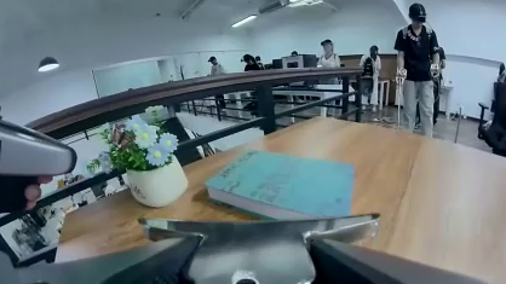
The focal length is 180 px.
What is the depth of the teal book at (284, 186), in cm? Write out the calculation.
Real size: about 25.1 cm
Edge pixels: (210, 178), (351, 195)
Apparent size = sqrt((351 - 210)^2 + (195 - 178)^2) = 142 px
Depth = focal length * real size / apparent size = 180 * 25.1 / 142 = 31.8 cm
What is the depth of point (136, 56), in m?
4.18
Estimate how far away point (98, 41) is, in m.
3.39
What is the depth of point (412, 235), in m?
0.20
